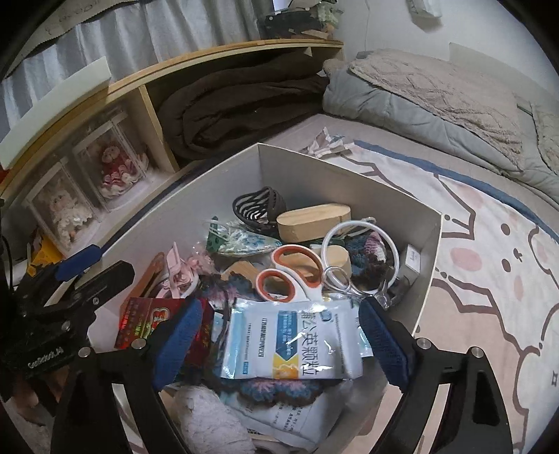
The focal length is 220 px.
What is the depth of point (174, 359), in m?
0.073
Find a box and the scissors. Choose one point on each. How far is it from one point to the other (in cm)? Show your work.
Box: pixel (305, 180), depth ~ 28.0 cm
Scissors: pixel (303, 289), depth ~ 18.1 cm
Gap across the image ~ 12.3 cm
Depth gap = 28.0 - 18.1 = 9.9 cm
Total distance = sqrt(gap across the image**2 + depth gap**2) = sqrt(12.3**2 + 9.9**2) = 15.8 cm
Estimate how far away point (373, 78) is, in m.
0.507
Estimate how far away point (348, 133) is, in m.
0.572
